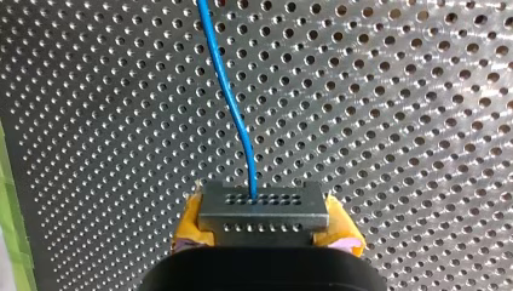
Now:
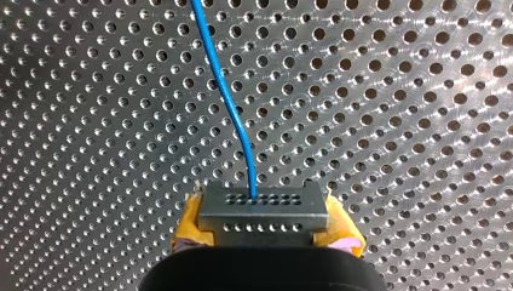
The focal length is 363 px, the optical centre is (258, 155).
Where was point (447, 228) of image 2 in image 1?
[434, 230]
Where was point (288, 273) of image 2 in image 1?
on the gripper
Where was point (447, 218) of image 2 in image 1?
[434, 222]
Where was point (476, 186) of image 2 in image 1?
[460, 197]
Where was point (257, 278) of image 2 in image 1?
on the gripper
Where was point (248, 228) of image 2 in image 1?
moved
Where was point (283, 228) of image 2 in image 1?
moved
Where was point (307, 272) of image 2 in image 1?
on the gripper
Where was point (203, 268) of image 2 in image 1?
on the gripper
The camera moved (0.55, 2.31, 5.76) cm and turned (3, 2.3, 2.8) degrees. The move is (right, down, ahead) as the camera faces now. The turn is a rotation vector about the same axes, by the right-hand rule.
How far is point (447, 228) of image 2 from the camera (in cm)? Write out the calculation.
Match in image 1: (434, 230)
Lens distortion: small
Corrected for the turn = (434, 230) rotated by (-3, -2.3, -2.8) degrees = (422, 240)
Shift in x = 422 - 447 = -25 px
Pixels from centre = 422 - 258 = 164 px
Depth = (focal length · move right - pixels from centre · move ahead) / shift = (363 · 0.55 - 164 · 5.76) / (-25) = (199.65 - 944.64) / (-25) = -744.99 / (-25) = 29.8 cm
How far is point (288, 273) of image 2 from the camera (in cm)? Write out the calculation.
Match in image 1: it moves with the camera, so can't triangulate
Depth ≈ 7.8 cm
